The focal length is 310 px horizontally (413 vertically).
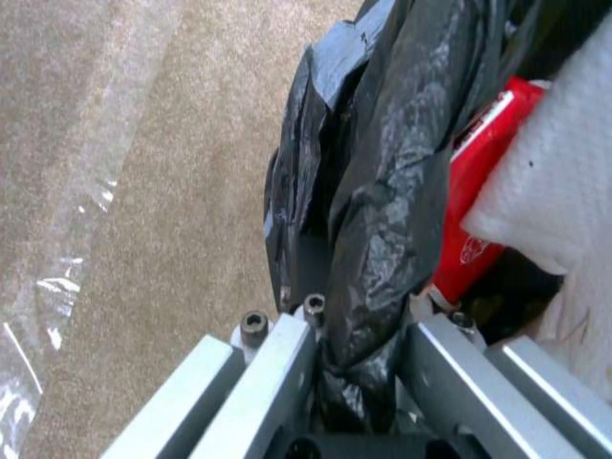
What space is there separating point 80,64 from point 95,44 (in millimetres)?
27

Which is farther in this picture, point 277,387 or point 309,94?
point 309,94

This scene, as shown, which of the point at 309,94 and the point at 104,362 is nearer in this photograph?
the point at 309,94

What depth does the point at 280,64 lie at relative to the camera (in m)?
0.464

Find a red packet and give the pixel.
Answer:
(460, 201)

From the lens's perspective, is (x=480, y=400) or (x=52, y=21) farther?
(x=52, y=21)

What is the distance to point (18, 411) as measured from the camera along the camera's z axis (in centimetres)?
28.8

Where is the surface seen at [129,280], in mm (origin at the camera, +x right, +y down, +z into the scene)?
(-191, 42, 339)

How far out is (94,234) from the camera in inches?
13.40

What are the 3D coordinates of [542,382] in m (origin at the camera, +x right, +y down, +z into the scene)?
(0.055, 0.027, 0.072)

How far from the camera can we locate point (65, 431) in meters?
0.294

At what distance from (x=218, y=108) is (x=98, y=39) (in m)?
0.160

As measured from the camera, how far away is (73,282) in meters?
0.324

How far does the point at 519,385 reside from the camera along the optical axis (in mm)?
75

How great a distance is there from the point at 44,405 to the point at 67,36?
320 millimetres

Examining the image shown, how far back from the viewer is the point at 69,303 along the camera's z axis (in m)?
0.319

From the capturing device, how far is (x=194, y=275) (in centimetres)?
36.0
